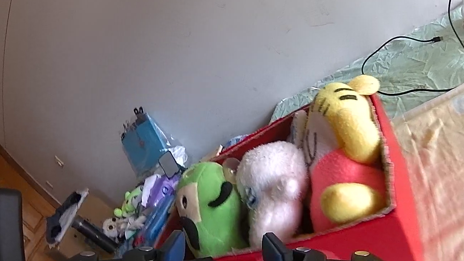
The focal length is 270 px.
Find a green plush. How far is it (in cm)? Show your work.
Pixel: (207, 201)
Opposite edges: (179, 217), (240, 200)
Size in pixels = √((240 − 179)² + (217 − 200)²) = 63 px
Physical size ≈ 6.5 cm
Depth = focal length × physical size ÷ size in pixels = 270 × 6.5 ÷ 63 = 27.9 cm
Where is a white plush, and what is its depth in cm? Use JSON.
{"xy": [271, 172], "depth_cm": 23.5}
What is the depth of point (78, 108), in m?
1.097
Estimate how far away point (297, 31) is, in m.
0.592
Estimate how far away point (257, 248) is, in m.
0.188
